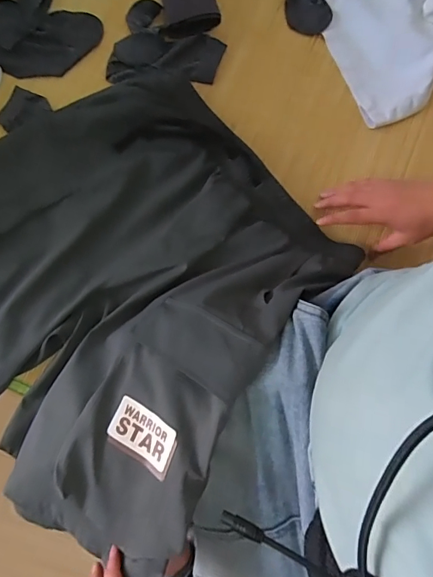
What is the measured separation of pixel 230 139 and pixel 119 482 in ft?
1.497

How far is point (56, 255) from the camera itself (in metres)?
0.568

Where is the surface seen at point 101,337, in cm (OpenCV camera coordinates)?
(-14.8, 5.7, 52.5)

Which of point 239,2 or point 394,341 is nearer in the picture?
point 394,341

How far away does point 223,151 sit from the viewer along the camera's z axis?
591 mm

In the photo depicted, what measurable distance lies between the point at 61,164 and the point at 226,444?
424mm

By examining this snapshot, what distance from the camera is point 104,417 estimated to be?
466 millimetres

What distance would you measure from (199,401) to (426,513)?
21.4 cm

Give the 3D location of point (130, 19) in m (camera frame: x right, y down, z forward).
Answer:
(-0.144, -0.446, 0.620)

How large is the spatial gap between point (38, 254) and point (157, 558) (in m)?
0.377

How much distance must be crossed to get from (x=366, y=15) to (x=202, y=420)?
0.669 meters

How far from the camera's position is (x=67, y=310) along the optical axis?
54.8 cm

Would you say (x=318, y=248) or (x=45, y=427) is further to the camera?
(x=318, y=248)

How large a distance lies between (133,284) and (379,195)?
35.1 centimetres

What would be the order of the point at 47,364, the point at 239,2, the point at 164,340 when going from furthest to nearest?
1. the point at 239,2
2. the point at 47,364
3. the point at 164,340

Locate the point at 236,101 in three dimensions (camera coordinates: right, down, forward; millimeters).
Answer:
(28, -293, 619)

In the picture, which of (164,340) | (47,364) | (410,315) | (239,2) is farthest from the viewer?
(239,2)

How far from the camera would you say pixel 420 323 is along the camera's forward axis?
0.291 metres

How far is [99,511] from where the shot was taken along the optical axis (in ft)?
1.487

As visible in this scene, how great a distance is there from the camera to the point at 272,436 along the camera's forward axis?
0.457 m

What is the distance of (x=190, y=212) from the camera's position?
22.26 inches

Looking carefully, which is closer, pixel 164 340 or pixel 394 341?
pixel 394 341

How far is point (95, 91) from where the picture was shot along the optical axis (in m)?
0.601
